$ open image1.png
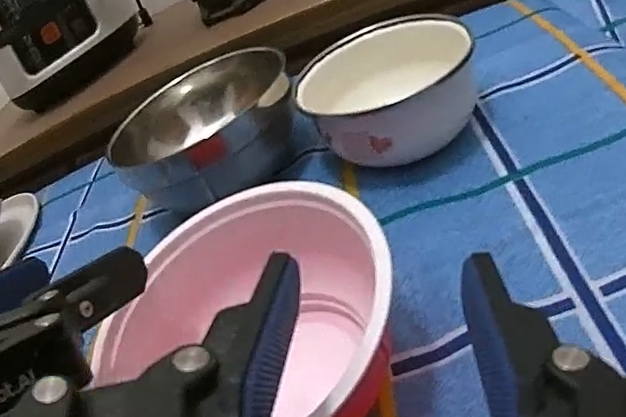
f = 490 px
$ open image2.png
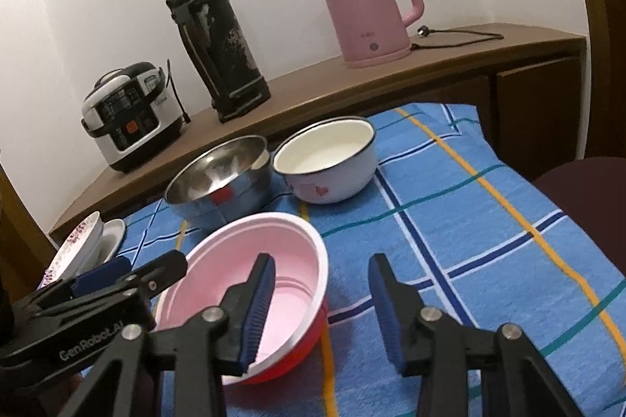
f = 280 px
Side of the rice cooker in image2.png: left.
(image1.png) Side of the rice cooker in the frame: left.
